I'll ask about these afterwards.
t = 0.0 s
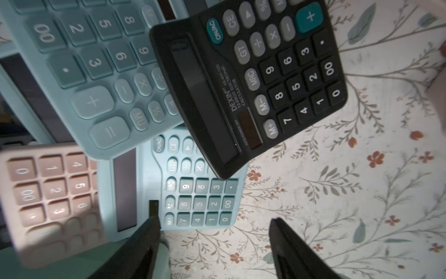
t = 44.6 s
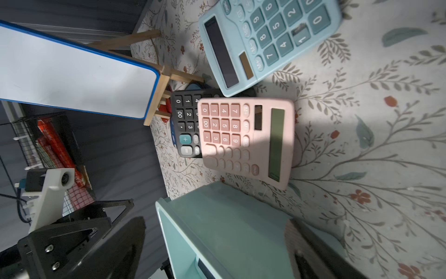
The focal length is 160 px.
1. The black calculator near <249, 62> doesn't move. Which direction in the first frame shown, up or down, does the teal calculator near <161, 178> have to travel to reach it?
up
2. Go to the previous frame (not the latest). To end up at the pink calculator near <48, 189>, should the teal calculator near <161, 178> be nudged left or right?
left
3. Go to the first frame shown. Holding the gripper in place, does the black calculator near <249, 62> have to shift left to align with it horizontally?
Yes
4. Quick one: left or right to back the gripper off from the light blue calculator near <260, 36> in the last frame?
left
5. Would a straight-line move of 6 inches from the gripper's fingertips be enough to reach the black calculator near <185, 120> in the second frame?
No
